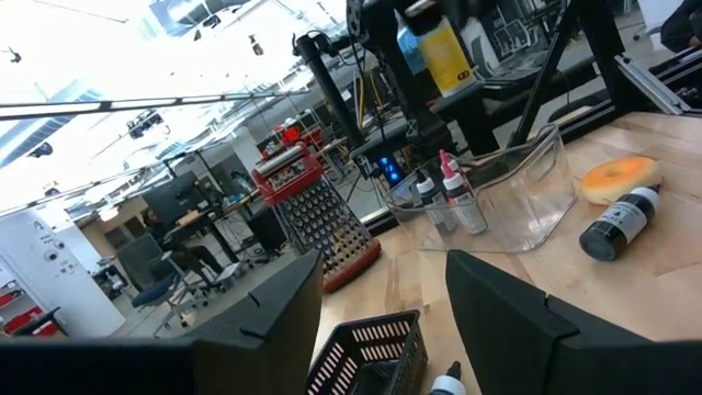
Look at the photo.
- the spot at pixel [408, 301] → the spot at pixel [70, 123] length (cm): 548
- the spot at pixel [429, 185] depth value (cm): 58
- closer to camera (the spot at pixel [360, 232] vs the spot at pixel [93, 90]): spot at pixel [360, 232]
- farther item, the spot at pixel [74, 37] vs the spot at pixel [115, 243]: spot at pixel [115, 243]
- the spot at pixel [429, 185]–the spot at pixel [93, 90] distance (cm): 472
